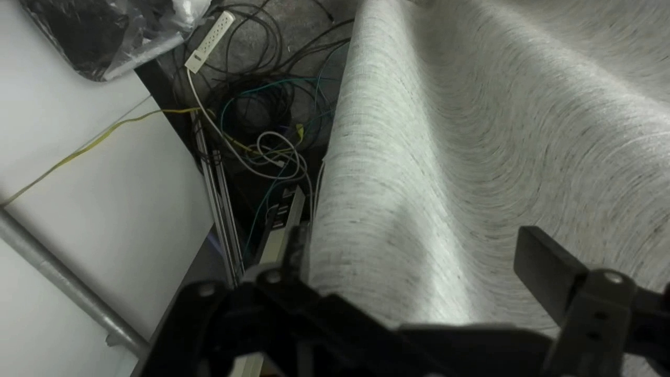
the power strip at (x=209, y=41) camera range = 1450 millimeters
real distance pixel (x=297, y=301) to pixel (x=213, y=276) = 1456 millimeters
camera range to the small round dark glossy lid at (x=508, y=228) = small round dark glossy lid not found
